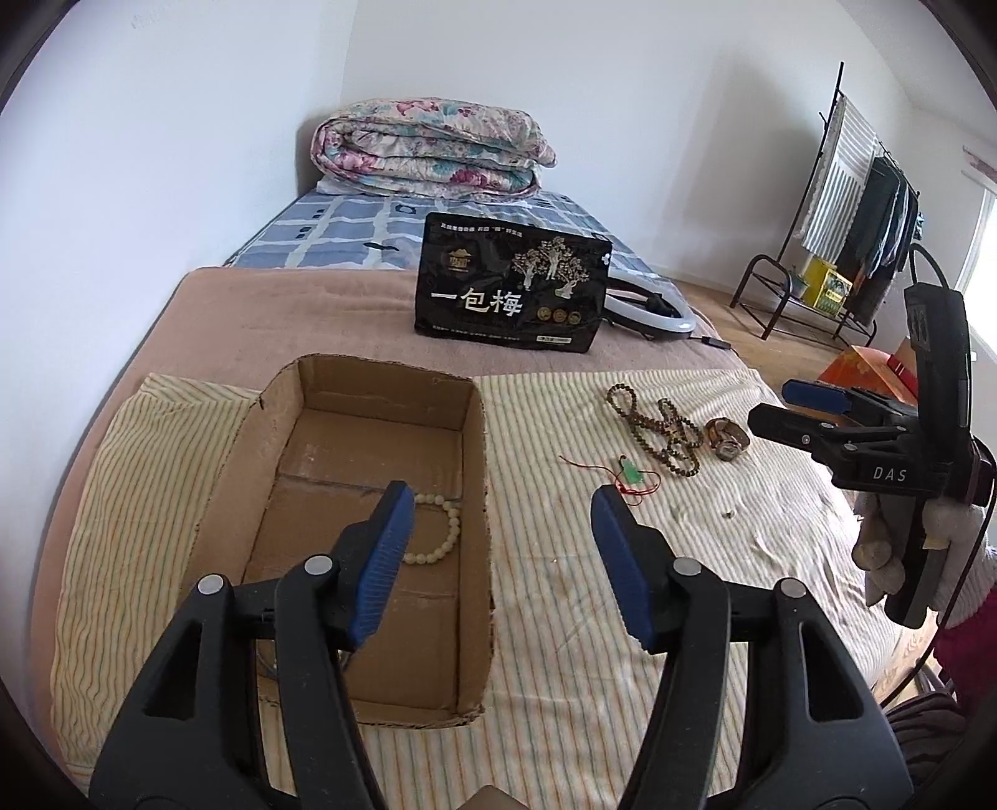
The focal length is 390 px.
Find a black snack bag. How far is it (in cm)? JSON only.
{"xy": [511, 284], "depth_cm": 45.3}
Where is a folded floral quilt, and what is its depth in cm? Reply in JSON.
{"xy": [430, 147], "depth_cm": 94.8}
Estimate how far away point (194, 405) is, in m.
0.291
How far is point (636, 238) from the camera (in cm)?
176.3
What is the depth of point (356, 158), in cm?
89.7
